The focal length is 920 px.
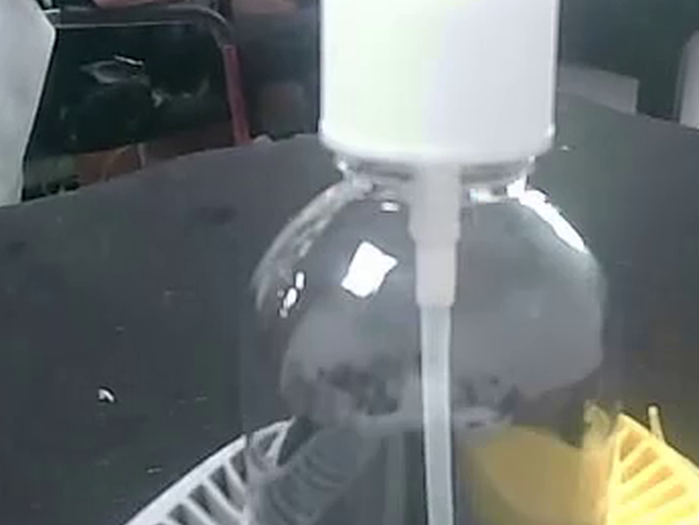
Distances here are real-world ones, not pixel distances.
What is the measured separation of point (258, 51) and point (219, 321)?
5.355 ft

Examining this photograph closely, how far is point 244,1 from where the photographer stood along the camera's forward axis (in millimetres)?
1943

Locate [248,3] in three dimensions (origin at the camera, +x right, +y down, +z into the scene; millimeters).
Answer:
(-207, -536, 1936)

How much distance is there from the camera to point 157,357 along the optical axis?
26.2 centimetres

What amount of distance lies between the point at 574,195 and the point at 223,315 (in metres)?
0.158

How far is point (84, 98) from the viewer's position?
1753 mm

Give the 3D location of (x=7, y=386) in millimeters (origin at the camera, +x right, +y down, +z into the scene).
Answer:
(-90, 33, 252)

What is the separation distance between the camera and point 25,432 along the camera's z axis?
0.763ft

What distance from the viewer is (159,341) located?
0.270 m

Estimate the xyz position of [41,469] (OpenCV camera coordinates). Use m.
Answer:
(-0.071, 0.048, 0.220)

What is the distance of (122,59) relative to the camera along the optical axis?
1.758 m

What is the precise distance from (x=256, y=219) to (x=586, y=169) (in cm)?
14.7

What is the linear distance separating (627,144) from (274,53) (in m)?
1.514

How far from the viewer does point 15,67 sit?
4.921ft

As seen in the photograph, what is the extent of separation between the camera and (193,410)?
9.40 inches

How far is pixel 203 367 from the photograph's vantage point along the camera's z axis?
257mm
